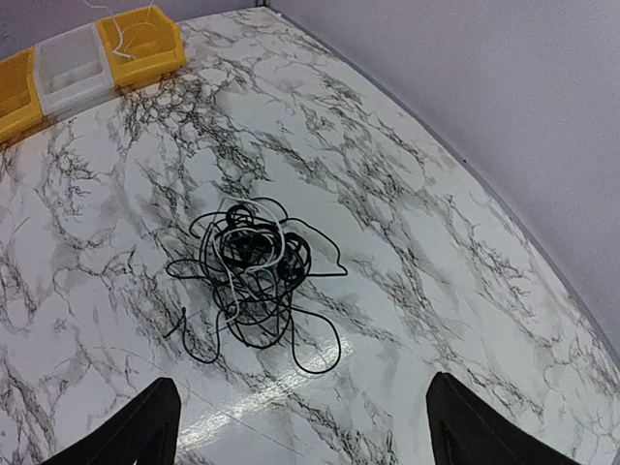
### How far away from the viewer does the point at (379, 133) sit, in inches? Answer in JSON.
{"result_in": 18.5}

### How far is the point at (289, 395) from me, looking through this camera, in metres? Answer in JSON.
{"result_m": 0.266}

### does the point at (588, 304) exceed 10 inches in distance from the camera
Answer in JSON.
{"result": true}

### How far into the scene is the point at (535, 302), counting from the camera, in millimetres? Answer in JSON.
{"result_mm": 352}

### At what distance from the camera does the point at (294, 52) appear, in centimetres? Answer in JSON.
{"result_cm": 57.0}

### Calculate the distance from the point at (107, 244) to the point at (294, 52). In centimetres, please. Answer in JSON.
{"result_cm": 47.4}

